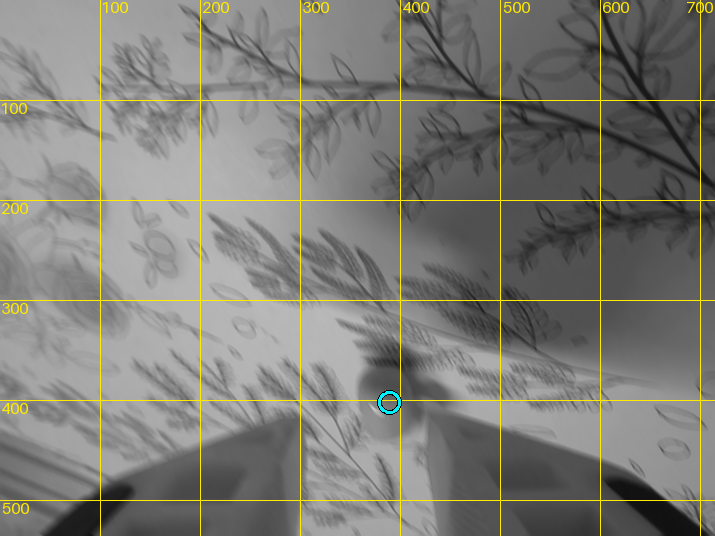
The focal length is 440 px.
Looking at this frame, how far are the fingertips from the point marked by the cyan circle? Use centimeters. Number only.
1.8
